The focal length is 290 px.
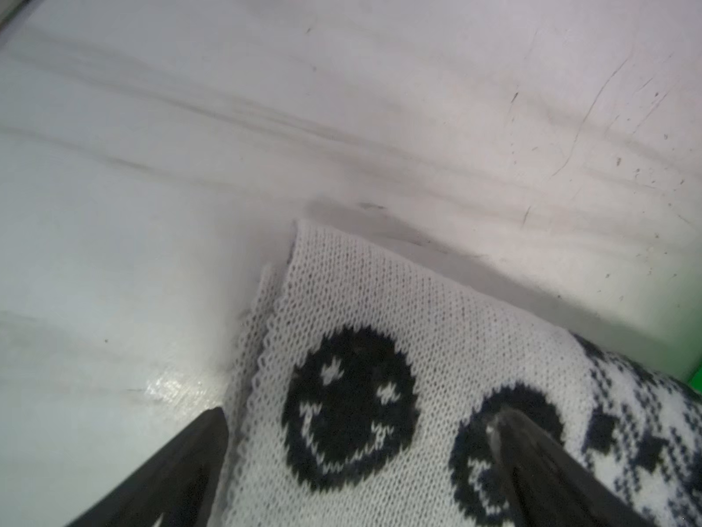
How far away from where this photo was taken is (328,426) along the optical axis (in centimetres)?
11.3

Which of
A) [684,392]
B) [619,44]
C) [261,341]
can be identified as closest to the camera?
[261,341]

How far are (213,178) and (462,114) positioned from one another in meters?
0.141

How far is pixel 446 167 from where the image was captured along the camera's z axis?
16.8 centimetres

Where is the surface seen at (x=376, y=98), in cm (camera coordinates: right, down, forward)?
(1.4, -8.4, 15.9)

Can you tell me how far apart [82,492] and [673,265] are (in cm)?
38.5

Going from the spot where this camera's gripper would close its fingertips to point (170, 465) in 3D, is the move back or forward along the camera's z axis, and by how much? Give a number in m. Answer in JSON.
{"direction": "back", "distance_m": 0.021}

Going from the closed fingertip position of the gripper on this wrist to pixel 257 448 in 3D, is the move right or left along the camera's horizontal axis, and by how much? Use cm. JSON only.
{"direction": "left", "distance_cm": 3.9}

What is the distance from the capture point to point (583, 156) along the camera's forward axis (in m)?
0.187

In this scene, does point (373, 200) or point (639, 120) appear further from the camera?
point (639, 120)

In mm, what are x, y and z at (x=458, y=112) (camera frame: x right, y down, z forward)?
(64, -83, 168)

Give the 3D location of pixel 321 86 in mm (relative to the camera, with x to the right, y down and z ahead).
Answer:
(-15, -86, 154)

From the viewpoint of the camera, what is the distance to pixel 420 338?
0.406ft

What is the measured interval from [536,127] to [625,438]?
0.551 feet

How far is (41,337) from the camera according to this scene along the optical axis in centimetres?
13.6

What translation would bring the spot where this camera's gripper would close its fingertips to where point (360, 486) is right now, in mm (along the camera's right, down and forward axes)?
(-2, 32, 20)

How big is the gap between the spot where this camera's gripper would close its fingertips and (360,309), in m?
0.040

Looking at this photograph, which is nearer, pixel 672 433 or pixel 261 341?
pixel 261 341

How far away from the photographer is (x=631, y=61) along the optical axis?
0.634 feet

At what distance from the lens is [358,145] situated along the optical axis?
0.159 metres

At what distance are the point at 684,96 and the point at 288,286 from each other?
0.316 m

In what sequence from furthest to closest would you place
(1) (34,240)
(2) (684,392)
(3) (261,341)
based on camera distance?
(2) (684,392) → (1) (34,240) → (3) (261,341)

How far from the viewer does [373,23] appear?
15.8 centimetres

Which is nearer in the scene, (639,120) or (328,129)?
(328,129)

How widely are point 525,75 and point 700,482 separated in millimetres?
232

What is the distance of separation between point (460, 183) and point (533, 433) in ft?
0.421

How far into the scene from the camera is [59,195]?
0.445 feet
